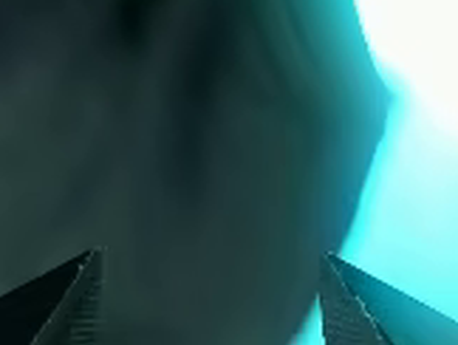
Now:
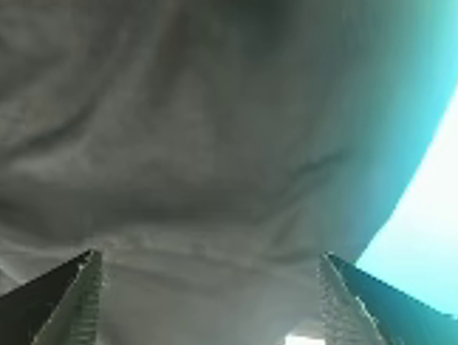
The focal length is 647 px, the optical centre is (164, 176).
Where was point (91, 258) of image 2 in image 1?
on the gripper
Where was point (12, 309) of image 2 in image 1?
on the gripper
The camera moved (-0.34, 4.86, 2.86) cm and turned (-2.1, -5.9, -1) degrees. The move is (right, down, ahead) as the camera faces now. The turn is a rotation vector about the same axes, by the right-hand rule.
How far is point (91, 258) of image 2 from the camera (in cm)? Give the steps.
Same point in image 1: it moves with the camera, so can't triangulate
Estimated depth ≈ 16.1 cm
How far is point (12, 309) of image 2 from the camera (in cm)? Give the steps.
Same point in image 1: it moves with the camera, so can't triangulate
Estimated depth ≈ 12.6 cm
